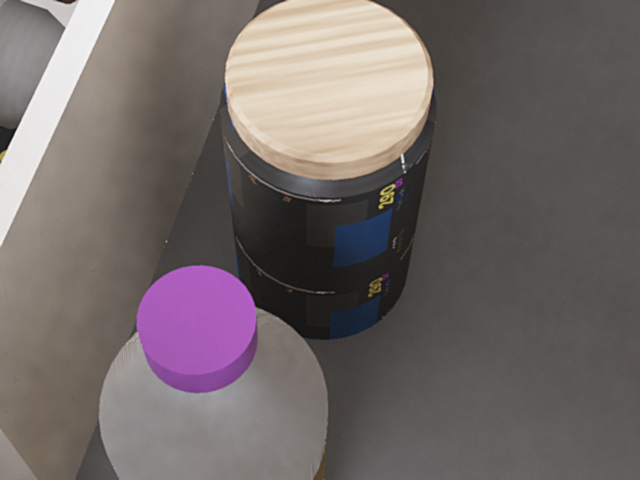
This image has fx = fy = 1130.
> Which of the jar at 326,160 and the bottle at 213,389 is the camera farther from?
I'd go with the jar.
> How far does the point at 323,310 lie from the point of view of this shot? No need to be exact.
Around 19 in.
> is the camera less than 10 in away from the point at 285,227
no
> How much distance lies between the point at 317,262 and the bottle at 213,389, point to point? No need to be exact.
6 in
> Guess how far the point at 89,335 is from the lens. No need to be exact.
18 in or so.
